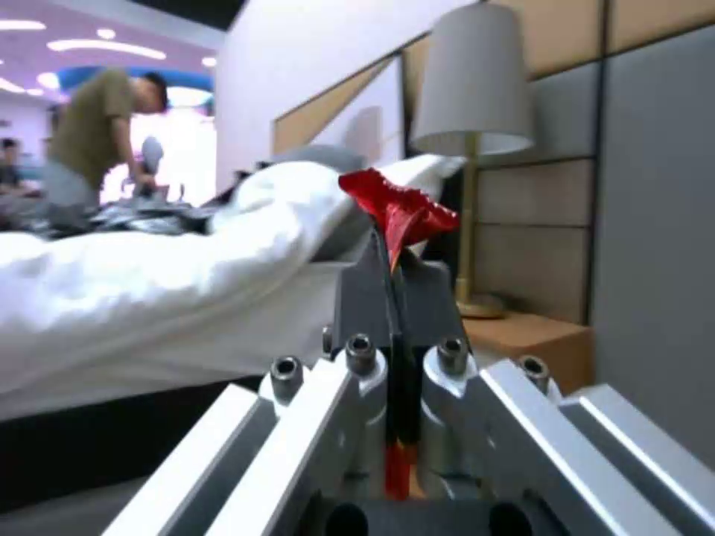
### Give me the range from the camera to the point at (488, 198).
113.7 centimetres

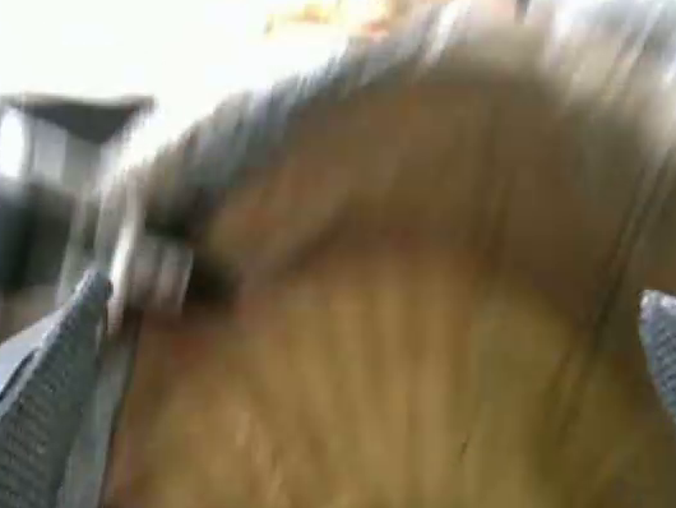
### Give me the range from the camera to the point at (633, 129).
18.7 centimetres

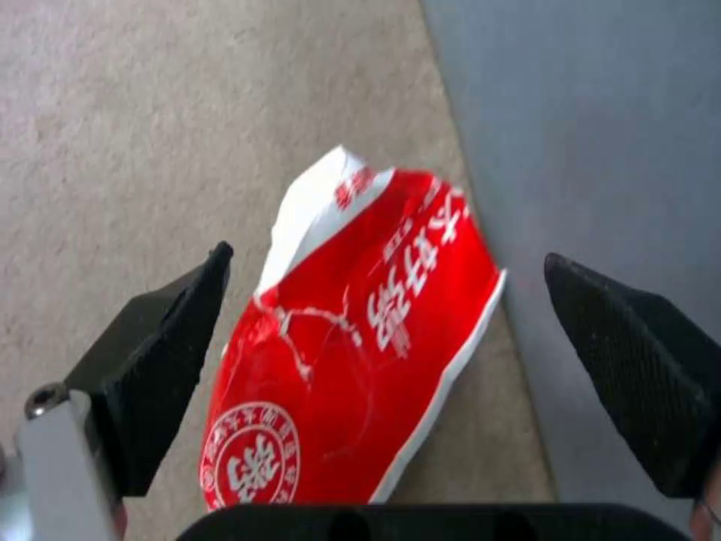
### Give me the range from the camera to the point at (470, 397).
19.7 centimetres

